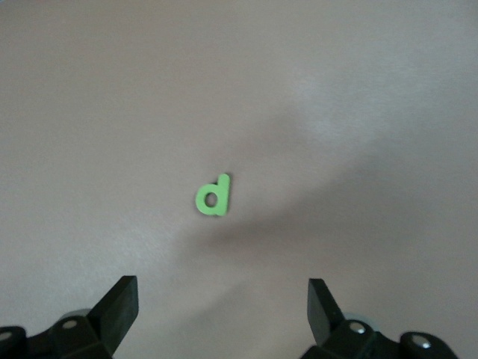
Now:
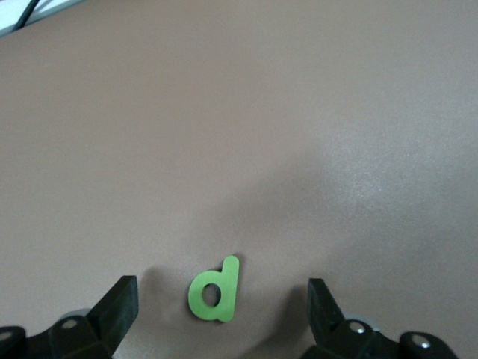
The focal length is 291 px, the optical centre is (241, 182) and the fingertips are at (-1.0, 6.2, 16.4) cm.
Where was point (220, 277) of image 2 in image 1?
[217, 188]
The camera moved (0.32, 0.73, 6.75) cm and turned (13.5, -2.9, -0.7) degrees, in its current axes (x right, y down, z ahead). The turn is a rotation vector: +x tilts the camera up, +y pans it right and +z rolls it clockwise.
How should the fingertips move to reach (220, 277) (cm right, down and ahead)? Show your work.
Same point in image 1: (217, 188)
Lens distortion: small
Without the rotation = (217, 188) rotated by (-13.5, 2.9, 0.7) degrees = (231, 258)
Parallax in y = 258 - 277 = -19 px
Pixels from centre = 258 - 182 = 76 px
Depth = (focal length * move down - pixels from centre * move ahead) / parallax = (291 * 0.73 - 76 * 6.75) / (-19) = (212.43 - 513) / (-19) = -300.57 / (-19) = 15.8 cm
Right of the camera = (x - centre x) * depth / focal length = (220 - 241) * 15.8 / 291 = -1.1 cm
Down from the camera = (y - centre y) * depth / focal length = (277 - 182) * 15.8 / 291 = 5.2 cm
Offset = (right, down, depth) - fingertips = (-1.1, 5.2, 15.8) - (-1.0, 6.2, 16.4) = (-0.1, -1.0, -0.6) cm
Would the fingertips close on that exact spot? maybe
